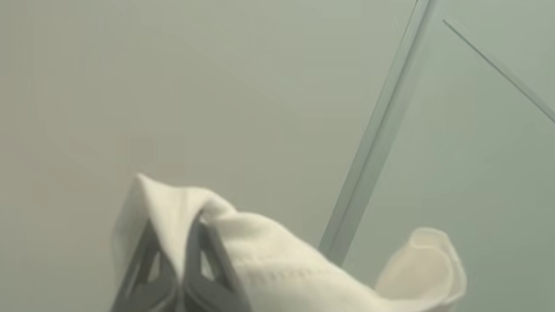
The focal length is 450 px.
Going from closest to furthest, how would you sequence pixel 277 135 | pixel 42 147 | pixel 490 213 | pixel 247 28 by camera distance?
1. pixel 42 147
2. pixel 247 28
3. pixel 277 135
4. pixel 490 213

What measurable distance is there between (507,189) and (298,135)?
0.59 m

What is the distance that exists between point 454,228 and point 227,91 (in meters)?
0.60

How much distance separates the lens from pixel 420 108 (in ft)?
2.73

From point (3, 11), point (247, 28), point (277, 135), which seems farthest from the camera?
point (277, 135)

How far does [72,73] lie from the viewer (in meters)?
0.48

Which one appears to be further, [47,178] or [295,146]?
[295,146]

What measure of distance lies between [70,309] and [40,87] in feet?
0.95

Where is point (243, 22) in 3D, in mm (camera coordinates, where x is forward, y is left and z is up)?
(592, 45, 171)

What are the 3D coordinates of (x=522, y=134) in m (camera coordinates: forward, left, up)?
(1.029, -0.492, 0.040)

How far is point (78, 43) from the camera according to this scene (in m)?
0.47

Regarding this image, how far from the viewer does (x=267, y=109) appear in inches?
25.48

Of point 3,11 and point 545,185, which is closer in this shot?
point 3,11

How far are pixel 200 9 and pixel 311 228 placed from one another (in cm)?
38.9

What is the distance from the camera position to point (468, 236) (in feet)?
3.33

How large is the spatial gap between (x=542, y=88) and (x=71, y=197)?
947 mm

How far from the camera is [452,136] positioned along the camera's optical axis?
900mm

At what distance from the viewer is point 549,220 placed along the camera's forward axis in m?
1.19

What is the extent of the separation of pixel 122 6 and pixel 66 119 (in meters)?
0.14

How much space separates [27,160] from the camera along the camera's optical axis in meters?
0.47

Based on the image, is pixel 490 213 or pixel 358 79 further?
pixel 490 213

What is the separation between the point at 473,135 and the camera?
3.070ft

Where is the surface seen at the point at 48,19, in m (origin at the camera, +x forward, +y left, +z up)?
(0.451, 0.241, 0.147)
